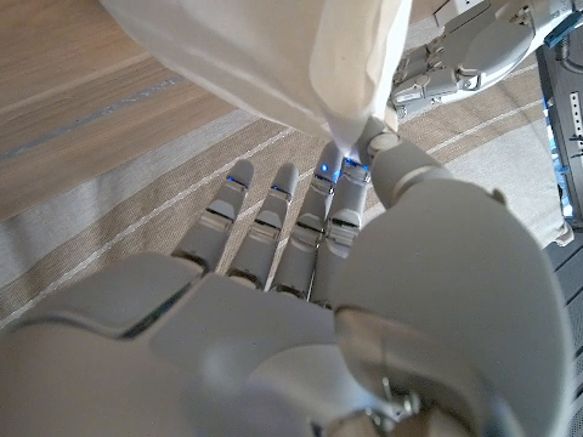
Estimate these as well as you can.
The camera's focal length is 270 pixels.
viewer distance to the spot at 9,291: 23.6 inches.
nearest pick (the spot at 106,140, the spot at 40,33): The spot at 40,33.
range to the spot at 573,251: 64.2 inches.
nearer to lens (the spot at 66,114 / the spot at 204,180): The spot at 66,114.
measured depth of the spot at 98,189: 24.3 inches.
